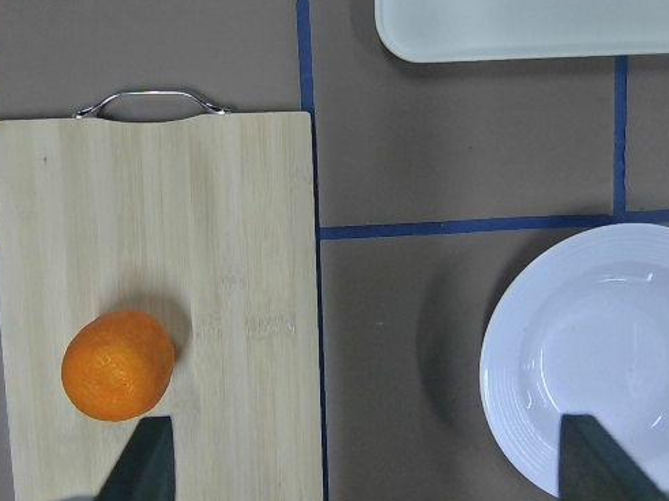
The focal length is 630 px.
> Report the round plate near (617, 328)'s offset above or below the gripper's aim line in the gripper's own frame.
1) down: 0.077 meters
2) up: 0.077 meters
1
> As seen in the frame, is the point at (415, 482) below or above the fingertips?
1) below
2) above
1
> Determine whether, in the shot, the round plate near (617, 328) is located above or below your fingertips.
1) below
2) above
2
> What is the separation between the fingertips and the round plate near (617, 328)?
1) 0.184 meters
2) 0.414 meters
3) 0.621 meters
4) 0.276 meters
2
